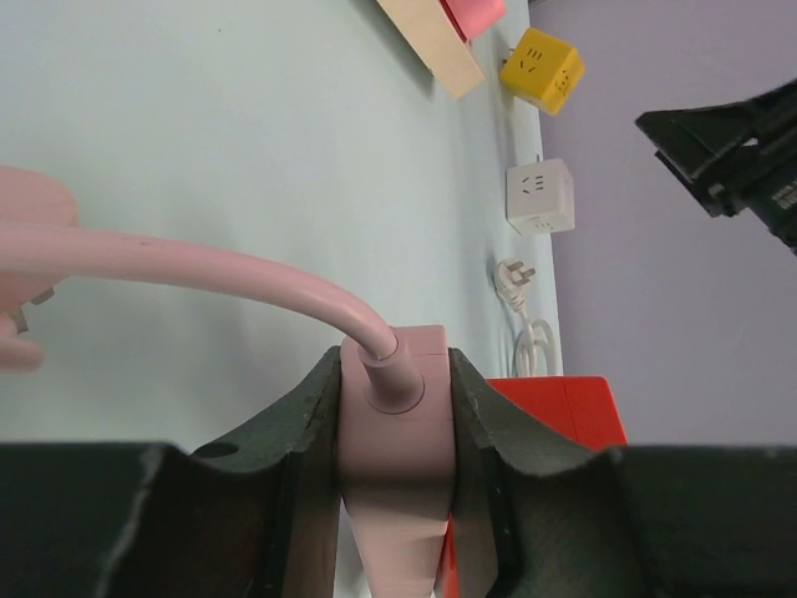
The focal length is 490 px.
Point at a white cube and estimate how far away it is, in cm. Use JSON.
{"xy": [541, 206], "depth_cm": 49.6}
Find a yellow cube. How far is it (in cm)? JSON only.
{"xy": [543, 69], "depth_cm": 50.5}
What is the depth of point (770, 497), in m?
0.033
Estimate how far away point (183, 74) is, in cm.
18.7
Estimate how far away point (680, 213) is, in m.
0.631
